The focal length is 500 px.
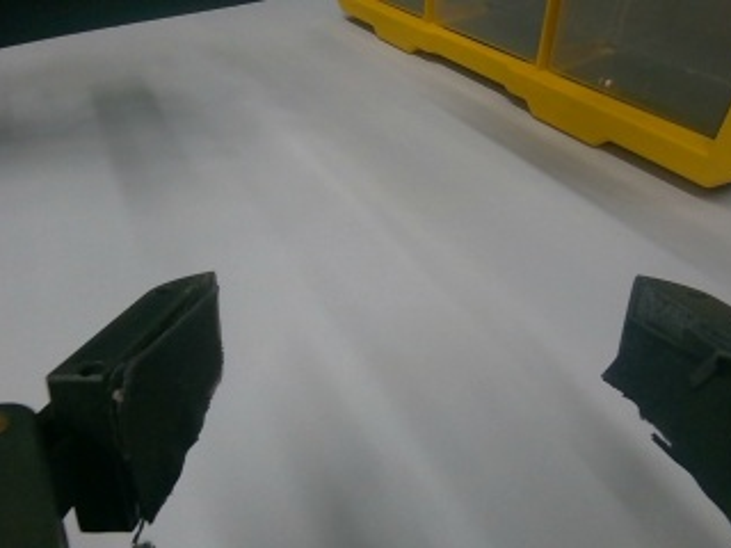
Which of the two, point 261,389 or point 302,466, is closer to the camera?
point 302,466

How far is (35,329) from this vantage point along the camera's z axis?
0.211 m

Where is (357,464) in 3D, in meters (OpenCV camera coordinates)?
(-0.002, 0.061, 0.159)

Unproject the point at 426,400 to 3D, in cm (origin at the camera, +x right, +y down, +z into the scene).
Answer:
(2.1, 4.4, 17.4)

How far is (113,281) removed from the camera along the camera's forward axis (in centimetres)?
23.0

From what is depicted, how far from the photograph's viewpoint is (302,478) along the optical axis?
0.157 meters

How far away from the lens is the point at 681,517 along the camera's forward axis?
14.1 centimetres

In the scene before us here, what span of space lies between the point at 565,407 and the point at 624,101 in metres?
0.192

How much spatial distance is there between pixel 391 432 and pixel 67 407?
119 mm

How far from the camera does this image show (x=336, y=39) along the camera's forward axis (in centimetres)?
44.1

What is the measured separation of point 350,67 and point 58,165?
0.221 m

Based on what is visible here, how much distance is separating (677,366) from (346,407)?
118 millimetres

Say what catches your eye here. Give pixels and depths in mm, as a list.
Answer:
- case (686, 103): 245 mm

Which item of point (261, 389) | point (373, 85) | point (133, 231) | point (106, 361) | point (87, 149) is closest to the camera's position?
point (106, 361)

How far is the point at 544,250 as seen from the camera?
227 mm

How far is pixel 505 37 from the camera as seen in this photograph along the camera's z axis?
0.329 metres

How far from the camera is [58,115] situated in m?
0.368

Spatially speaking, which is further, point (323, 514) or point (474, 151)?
point (474, 151)
